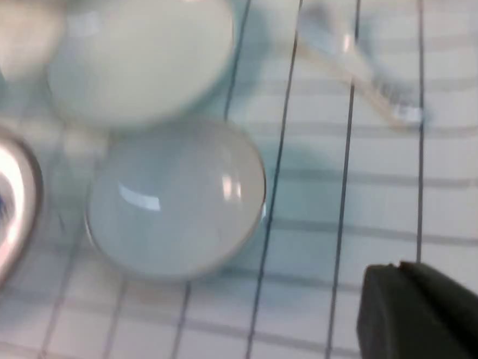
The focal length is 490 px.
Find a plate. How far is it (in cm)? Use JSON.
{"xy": [142, 60], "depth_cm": 43.9}
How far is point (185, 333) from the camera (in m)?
0.33
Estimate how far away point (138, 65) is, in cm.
43.7
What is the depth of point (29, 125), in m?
0.44
